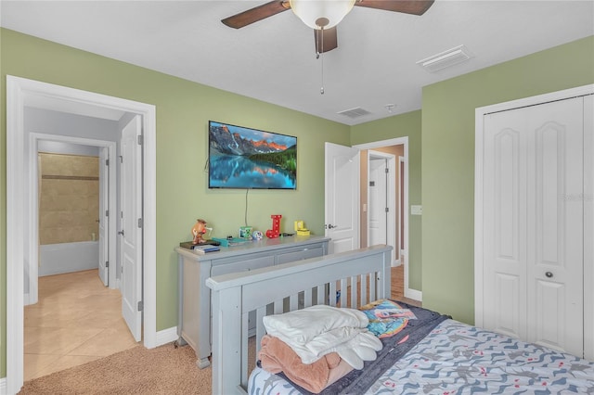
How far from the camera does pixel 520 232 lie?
2.32 metres

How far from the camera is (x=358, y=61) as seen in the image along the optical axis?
2.39 metres

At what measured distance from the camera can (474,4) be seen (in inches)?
66.6

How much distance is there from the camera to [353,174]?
4152 millimetres

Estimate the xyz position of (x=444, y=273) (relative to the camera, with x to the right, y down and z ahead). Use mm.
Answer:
(1394, 725, 2773)

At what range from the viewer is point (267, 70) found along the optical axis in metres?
2.56

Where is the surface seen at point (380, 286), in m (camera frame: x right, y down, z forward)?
(0.63, 0.68, 2.21)

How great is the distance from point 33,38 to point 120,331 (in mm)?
2557

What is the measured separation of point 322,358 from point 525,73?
8.50ft

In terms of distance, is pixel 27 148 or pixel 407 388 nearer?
pixel 407 388

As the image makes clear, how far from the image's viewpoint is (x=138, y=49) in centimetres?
222

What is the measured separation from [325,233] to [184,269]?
6.03 ft

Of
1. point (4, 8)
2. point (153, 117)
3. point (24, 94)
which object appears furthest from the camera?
point (153, 117)

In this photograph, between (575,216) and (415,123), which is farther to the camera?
(415,123)

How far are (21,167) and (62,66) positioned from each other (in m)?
0.78

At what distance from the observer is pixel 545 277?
221 cm

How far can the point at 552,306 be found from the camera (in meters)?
2.17

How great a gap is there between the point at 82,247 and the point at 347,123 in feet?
16.4

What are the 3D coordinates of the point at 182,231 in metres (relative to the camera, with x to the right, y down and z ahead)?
(-1.08, 0.32, 2.76)

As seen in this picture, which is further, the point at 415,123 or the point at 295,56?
the point at 415,123

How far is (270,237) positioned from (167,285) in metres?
1.14

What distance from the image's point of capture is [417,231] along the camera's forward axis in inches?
148

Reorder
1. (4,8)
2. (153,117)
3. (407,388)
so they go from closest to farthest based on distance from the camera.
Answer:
(407,388)
(4,8)
(153,117)
